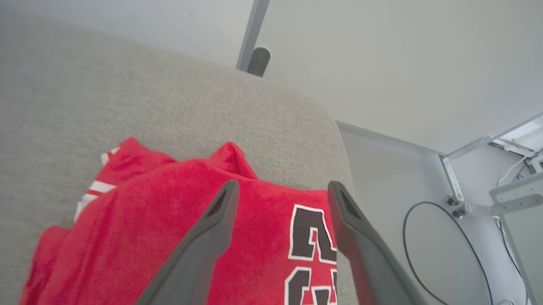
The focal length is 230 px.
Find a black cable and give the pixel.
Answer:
(404,241)

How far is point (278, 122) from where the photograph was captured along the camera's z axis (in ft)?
1.03

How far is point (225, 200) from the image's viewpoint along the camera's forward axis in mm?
91

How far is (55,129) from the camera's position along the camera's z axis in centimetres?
20.1

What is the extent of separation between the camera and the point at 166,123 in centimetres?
24.6

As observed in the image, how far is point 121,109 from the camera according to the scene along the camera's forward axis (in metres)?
0.24

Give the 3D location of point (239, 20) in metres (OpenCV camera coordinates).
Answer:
(-0.058, -0.242, 0.429)

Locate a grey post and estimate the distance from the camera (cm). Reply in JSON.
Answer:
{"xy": [256, 28], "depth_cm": 44.7}

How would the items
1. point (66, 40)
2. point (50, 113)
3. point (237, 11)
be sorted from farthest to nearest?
point (237, 11) → point (66, 40) → point (50, 113)

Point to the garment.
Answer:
(147, 240)

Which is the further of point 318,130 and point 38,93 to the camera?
point 318,130

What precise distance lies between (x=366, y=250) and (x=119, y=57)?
13.16 inches

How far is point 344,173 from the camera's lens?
12.01 inches

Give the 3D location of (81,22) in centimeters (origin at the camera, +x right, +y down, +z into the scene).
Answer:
(-34.7, -23.8, 42.6)

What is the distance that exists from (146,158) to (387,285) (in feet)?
0.66

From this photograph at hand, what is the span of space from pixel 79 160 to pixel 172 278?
0.628 ft

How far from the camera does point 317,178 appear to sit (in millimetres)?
282

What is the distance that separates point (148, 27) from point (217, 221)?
488mm

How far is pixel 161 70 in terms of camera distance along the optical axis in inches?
11.56

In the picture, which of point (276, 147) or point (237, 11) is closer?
point (276, 147)
